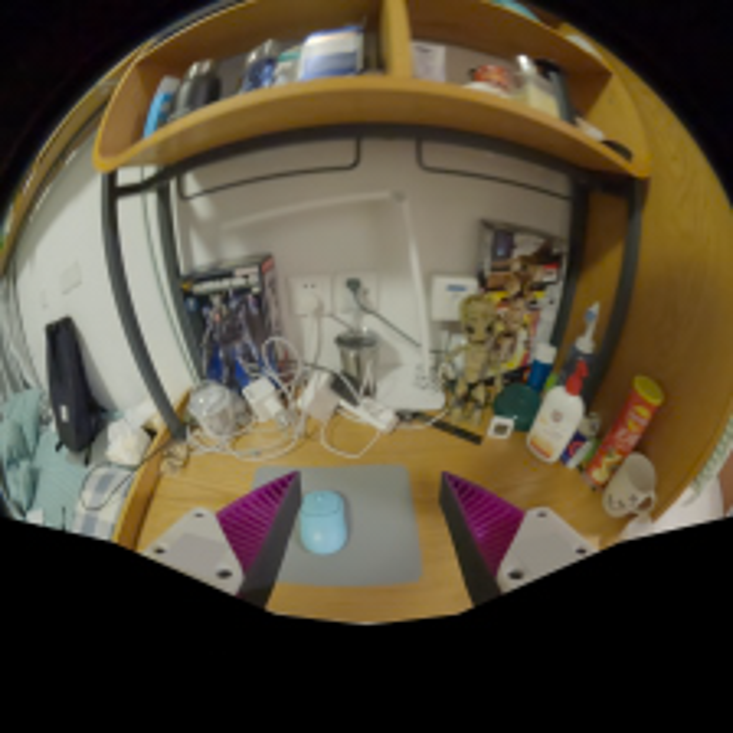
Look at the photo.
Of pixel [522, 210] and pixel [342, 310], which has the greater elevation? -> pixel [522, 210]
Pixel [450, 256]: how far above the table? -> 0.284 m
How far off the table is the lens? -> 0.406 m
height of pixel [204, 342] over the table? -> 0.156 m
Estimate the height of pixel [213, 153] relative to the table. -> 0.515 m
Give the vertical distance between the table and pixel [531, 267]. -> 0.291 m
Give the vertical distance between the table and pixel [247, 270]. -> 0.293 m
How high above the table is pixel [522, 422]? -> 0.023 m
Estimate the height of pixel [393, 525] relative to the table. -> 0.000 m
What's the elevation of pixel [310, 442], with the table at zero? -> 0.000 m
